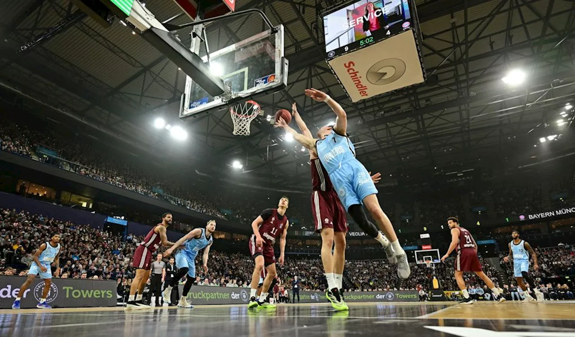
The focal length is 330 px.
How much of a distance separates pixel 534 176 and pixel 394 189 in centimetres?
1242

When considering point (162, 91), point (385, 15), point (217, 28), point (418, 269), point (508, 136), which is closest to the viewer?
point (385, 15)

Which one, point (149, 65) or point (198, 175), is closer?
point (149, 65)

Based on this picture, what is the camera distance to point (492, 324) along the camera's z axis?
1.85m

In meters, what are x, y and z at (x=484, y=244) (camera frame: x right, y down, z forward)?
(18.32, 7.04, 30.34)

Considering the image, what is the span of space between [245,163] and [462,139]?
54.4 ft

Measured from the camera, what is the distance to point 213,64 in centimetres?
707

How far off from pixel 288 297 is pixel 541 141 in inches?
870

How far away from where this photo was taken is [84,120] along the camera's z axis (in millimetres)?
17031

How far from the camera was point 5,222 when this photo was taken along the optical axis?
13500 mm

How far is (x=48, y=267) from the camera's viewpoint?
8.03 metres

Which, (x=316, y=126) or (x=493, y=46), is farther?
(x=316, y=126)

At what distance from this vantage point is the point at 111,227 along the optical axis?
2006cm

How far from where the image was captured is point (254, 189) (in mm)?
28719

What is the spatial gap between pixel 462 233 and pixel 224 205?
24708 mm

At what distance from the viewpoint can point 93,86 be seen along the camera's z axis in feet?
51.3

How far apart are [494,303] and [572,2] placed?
38.5 feet

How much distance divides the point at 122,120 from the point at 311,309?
17.3 meters

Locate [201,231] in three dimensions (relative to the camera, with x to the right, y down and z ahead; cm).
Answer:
(-189, 139, 718)

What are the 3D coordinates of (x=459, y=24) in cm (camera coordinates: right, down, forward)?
(670, -560, 1269)

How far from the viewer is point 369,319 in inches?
94.4

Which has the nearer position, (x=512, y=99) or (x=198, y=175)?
(x=512, y=99)

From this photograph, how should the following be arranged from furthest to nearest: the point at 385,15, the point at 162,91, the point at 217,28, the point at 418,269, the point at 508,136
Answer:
the point at 418,269 > the point at 508,136 > the point at 162,91 > the point at 217,28 > the point at 385,15
